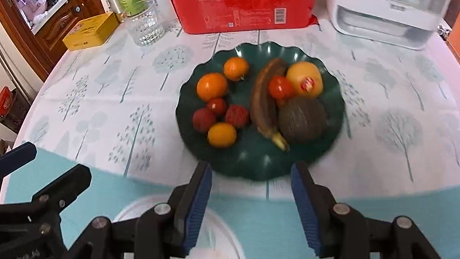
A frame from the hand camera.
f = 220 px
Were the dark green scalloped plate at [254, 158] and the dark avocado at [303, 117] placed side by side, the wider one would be the dark green scalloped plate.
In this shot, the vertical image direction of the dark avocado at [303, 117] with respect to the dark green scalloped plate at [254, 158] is up.
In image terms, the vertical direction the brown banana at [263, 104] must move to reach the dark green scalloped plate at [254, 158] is down.
